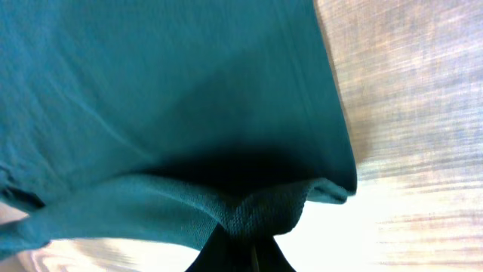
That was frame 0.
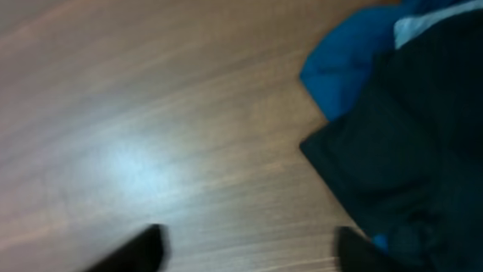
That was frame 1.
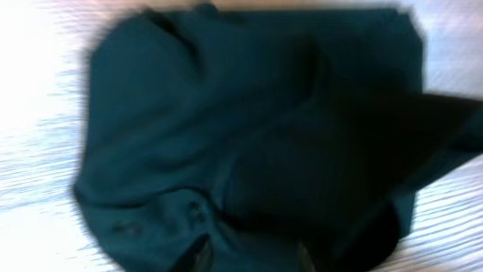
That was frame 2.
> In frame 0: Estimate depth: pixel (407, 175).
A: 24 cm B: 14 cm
B
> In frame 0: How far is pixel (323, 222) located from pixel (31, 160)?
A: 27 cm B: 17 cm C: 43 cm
C
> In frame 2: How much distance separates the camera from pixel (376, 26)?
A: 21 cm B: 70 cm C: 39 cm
A
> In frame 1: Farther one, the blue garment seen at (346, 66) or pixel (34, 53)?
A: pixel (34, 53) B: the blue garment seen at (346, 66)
A
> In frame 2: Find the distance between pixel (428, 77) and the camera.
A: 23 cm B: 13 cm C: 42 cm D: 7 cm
A
